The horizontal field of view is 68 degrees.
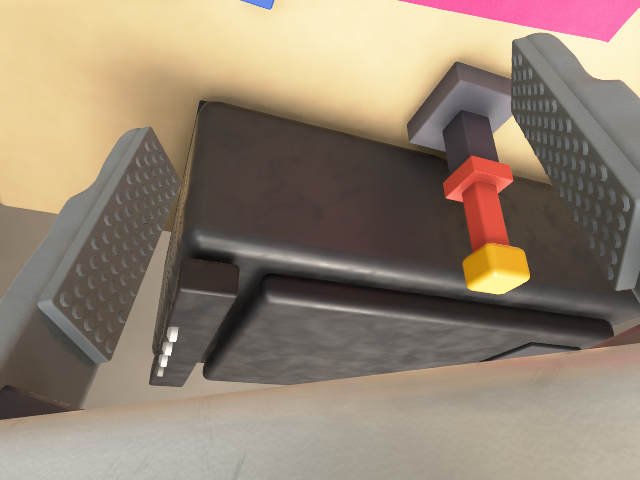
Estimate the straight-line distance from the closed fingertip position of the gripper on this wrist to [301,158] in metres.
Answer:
0.48

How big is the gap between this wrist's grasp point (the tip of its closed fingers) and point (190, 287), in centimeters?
39.8

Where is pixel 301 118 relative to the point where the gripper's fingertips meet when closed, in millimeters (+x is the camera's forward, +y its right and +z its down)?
(518, -28, -133)

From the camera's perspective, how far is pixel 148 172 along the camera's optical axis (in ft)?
0.45

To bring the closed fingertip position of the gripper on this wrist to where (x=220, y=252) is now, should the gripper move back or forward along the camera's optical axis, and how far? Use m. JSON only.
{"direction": "forward", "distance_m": 0.394}

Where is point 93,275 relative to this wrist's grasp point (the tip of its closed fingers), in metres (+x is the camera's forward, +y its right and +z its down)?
(-0.035, -0.053, 0.044)

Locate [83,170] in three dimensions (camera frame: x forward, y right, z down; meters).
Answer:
(0.757, -0.377, -0.111)

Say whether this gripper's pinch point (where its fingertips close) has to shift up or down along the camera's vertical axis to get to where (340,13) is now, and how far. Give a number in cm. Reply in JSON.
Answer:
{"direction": "up", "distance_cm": 21.1}

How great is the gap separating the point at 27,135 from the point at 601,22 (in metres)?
0.76

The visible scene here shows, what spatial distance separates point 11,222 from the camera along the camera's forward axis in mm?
1541

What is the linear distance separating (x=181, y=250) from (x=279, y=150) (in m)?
0.18

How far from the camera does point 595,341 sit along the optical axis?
728mm

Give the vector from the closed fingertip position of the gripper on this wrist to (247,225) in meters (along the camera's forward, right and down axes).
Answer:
(0.398, -0.085, 0.019)

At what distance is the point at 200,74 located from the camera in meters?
0.59

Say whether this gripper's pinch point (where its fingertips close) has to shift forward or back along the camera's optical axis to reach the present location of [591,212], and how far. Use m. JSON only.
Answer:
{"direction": "back", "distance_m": 0.051}

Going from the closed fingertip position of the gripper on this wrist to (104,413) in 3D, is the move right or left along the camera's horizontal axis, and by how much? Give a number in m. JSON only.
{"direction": "left", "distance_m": 0.028}

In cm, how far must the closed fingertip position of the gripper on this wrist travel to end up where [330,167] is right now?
48.7

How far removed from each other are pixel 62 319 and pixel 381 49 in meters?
0.54

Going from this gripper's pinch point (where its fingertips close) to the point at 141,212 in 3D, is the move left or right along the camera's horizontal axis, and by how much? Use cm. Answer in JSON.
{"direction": "left", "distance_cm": 5.1}

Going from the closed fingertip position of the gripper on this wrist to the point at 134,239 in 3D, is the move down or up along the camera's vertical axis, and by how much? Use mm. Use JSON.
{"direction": "down", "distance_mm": 36}
